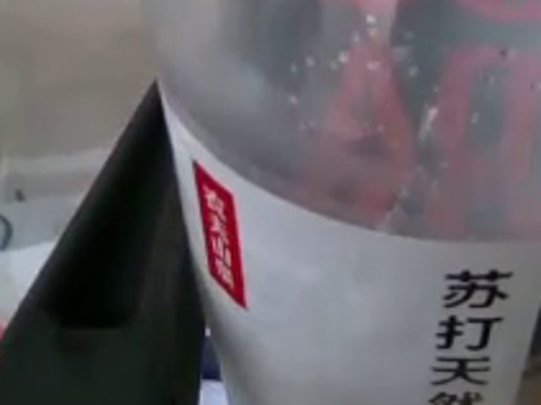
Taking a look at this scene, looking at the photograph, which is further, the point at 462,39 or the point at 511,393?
the point at 511,393

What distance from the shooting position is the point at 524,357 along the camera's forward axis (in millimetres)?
81

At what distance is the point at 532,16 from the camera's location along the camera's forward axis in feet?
0.205

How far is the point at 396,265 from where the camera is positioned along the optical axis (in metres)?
0.073

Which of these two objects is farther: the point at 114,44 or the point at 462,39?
the point at 114,44

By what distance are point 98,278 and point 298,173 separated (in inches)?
1.22

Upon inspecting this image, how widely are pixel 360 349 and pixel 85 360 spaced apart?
26 mm

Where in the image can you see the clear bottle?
(475, 165)

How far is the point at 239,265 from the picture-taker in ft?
0.274

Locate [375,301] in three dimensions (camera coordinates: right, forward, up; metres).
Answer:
(0.010, 0.077, -0.009)

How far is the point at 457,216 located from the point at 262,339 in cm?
2.9

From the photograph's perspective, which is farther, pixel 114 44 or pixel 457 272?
pixel 114 44

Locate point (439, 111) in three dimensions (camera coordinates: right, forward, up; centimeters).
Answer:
(1.4, 6.6, 0.7)

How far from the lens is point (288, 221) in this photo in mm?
74

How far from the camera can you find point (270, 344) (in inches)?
3.53

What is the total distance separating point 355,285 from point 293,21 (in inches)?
0.96

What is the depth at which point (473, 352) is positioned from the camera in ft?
0.262

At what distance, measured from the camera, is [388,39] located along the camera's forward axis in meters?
0.065
